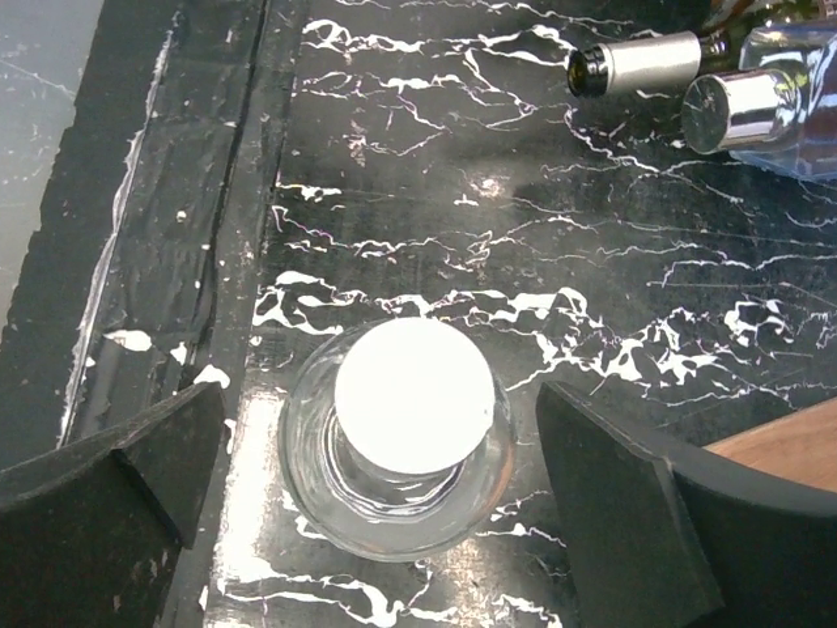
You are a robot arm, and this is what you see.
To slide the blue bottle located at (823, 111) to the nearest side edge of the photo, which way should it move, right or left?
right
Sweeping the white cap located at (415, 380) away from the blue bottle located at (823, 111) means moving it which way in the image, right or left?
left
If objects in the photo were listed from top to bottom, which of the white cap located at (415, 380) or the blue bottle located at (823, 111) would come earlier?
the blue bottle
